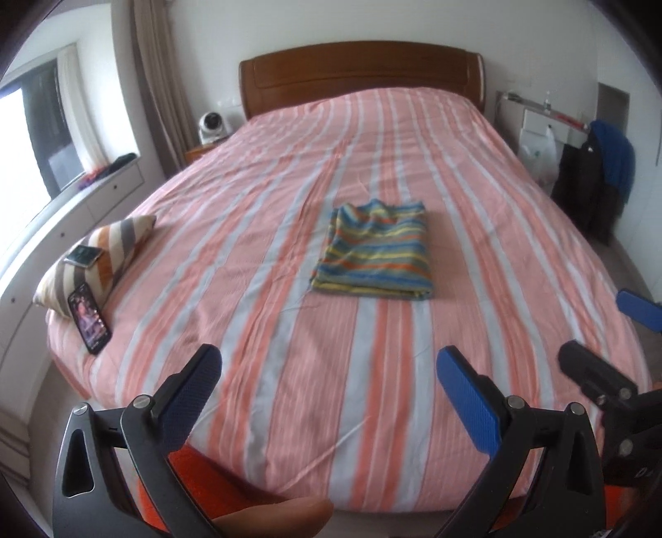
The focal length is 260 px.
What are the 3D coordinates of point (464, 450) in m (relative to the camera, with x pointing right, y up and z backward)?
(0.151, -0.195, -0.205)

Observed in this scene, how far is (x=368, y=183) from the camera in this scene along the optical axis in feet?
2.171

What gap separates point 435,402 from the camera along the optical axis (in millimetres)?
250

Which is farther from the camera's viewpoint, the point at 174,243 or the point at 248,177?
the point at 248,177

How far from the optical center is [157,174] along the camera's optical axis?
5.852 ft

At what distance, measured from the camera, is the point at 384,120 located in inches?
47.66

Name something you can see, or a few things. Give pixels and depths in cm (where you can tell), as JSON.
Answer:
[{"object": "bedspread", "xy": [476, 231], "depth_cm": 46.5}, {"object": "striped pillow", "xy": [99, 256]}, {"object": "striped garment", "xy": [372, 250], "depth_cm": 45.1}]

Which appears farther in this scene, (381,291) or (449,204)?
(449,204)

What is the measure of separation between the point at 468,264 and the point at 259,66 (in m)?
1.994

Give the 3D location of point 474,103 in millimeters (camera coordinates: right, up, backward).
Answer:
(1044, 1228, -1302)

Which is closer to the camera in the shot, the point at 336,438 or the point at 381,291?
the point at 336,438

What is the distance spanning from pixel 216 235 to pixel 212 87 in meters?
2.051

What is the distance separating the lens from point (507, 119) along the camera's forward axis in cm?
124.4

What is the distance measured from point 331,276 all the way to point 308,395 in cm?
19.1

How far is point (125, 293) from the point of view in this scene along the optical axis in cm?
42.7

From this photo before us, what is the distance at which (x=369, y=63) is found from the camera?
1284 mm

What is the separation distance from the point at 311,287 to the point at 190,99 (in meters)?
2.447

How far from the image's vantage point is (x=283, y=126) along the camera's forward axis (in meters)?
1.349
